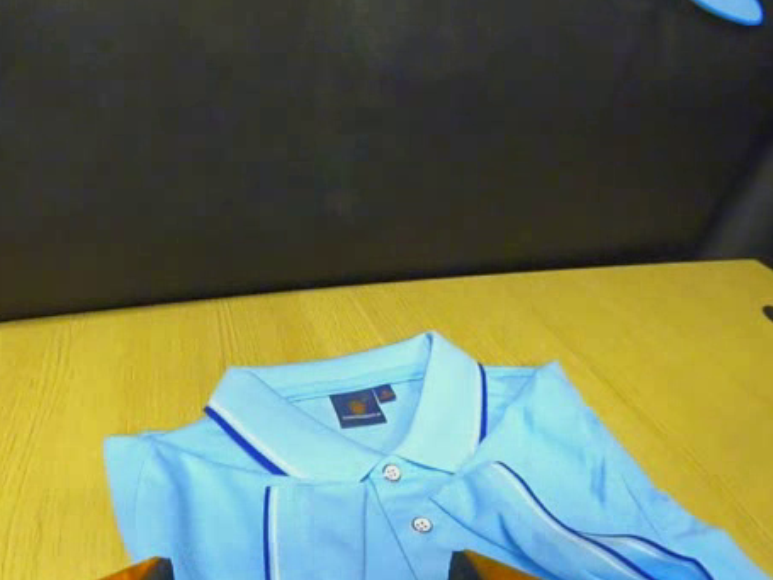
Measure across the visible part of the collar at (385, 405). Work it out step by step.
True span ≈ 15.8 cm
Opposite edges: (215, 419), (484, 398)
Span in the image = √((484 − 215)² + (419 − 398)²) = 270 px
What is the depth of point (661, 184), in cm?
44.6
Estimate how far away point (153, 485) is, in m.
0.252
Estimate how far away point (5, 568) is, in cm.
20.7
